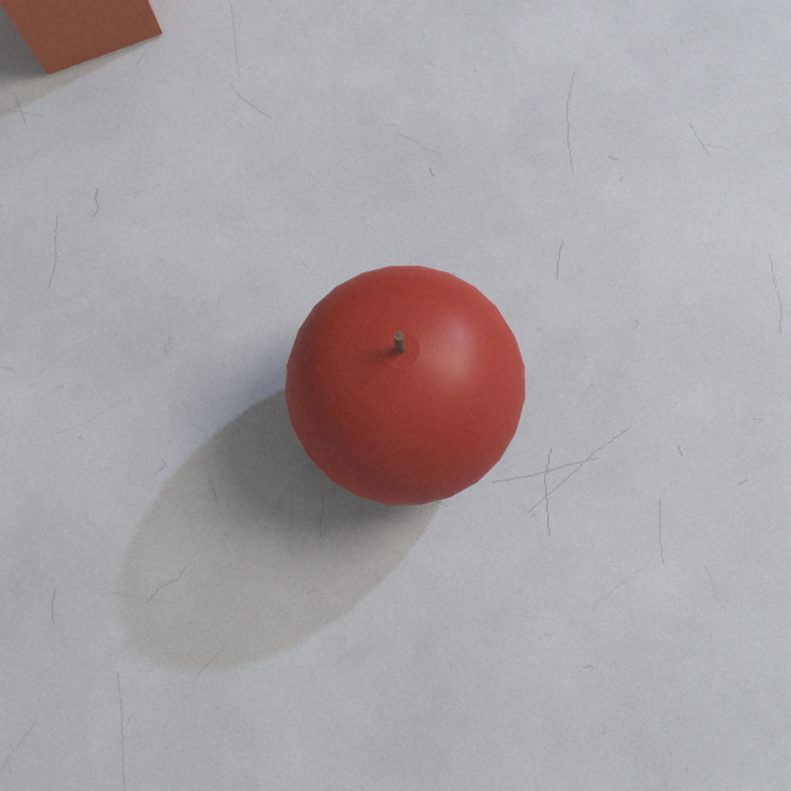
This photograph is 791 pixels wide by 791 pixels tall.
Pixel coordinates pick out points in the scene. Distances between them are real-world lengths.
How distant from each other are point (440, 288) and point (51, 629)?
0.535ft

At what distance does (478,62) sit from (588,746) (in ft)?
0.785

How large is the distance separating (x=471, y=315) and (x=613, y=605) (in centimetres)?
10.4

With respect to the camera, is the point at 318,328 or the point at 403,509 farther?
the point at 403,509

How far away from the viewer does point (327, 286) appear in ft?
1.002

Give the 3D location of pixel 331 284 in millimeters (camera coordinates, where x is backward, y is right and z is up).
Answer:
(-306, -22, 39)

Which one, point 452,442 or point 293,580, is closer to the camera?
point 452,442

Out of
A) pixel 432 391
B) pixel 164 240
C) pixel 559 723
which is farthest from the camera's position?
pixel 164 240

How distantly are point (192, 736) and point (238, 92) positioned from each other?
226 millimetres

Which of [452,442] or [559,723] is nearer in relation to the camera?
[452,442]

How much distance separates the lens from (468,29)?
332mm

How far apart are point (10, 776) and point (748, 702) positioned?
22.3 centimetres

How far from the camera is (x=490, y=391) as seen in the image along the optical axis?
0.767 ft

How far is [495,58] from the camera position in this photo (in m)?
0.328

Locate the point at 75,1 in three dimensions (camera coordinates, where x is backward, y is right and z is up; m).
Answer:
(-0.309, -0.112, 0.138)

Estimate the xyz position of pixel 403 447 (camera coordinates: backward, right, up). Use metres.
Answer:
(-0.230, 0.002, -0.014)

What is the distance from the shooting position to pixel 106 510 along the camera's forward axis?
28.7 centimetres

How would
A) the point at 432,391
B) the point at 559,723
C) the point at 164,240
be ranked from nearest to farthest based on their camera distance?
the point at 432,391 < the point at 559,723 < the point at 164,240

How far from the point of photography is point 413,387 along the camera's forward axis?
0.745 ft

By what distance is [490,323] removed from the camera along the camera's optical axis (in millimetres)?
240

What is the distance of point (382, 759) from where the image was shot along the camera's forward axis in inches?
10.30

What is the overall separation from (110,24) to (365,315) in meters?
0.175

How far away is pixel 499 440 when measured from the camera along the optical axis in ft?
0.793
